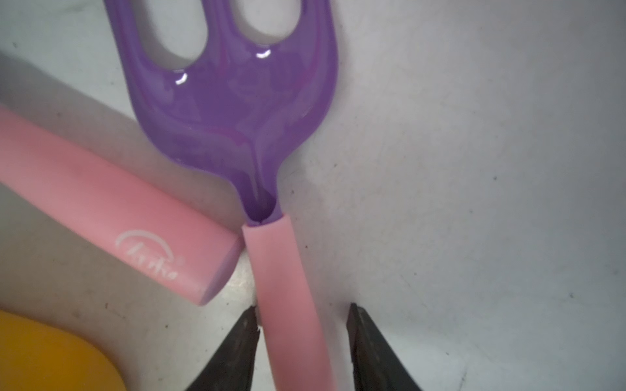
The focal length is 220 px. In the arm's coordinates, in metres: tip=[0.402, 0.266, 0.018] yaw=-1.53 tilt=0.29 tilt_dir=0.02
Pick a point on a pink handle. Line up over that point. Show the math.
Pink handle: pixel (284, 287)
Going straight down, the gripper lands at: (307, 320)
Offset right in the picture ~ -0.008 m
Offset up in the picture ~ 0.025 m
Picture right, in the arm's axes = (cos(yaw), sin(yaw)) = (cos(-1.53), sin(-1.53)) = (0.041, -0.999)
Picture up, in the arm's axes = (-sin(yaw), cos(yaw)) = (0.999, 0.041)
Move = offset right * picture right + offset up * picture up = -0.008 * (0.041, -0.999) + 0.025 * (0.999, 0.041) = (0.025, 0.009) m
Target = tip + move = (0.402, 0.266) + (0.025, 0.009) = (0.427, 0.275) m
Length of the move = sqrt(0.025**2 + 0.009**2) = 0.027 m
Lined up to begin with (within 0.02 m)? 0.027 >= 0.02, so no
